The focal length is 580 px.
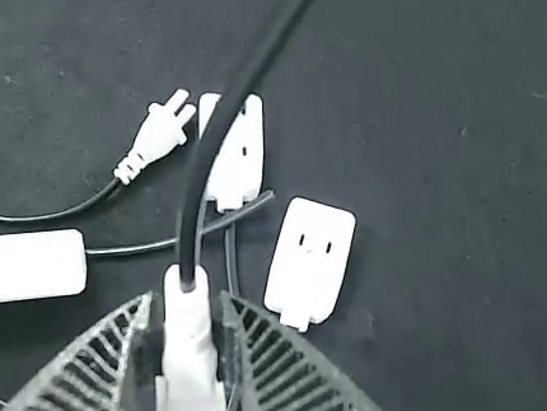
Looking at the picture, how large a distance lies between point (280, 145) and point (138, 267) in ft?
0.308

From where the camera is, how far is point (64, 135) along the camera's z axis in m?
0.281

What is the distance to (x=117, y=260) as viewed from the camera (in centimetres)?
25.5

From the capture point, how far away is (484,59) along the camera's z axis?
1.081 feet

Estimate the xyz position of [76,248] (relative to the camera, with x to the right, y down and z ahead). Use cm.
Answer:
(-8.1, 1.8, 23.4)

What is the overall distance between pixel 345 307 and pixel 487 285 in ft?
0.218

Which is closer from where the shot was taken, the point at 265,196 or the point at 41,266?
the point at 41,266

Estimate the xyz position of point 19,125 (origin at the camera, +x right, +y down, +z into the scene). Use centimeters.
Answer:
(-12.5, -4.0, 28.0)

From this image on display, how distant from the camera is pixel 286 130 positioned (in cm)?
29.6

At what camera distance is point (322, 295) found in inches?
9.44

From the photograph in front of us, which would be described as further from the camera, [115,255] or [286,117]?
[286,117]

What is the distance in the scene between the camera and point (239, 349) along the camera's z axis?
0.113 m

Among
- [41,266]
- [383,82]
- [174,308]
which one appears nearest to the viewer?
[174,308]

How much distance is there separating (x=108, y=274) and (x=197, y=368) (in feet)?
0.464

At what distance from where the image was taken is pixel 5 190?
264 mm

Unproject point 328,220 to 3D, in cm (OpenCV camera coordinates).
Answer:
(2.4, 0.7, 25.5)

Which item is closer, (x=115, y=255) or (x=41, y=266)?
(x=41, y=266)

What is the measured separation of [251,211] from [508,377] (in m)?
0.130

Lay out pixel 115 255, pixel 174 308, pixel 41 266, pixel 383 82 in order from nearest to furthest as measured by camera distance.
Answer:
1. pixel 174 308
2. pixel 41 266
3. pixel 115 255
4. pixel 383 82

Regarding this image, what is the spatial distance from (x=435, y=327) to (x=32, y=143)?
20.7 centimetres

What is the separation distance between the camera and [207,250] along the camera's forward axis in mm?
261

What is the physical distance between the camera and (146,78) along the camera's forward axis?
301mm

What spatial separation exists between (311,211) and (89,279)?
0.102 m
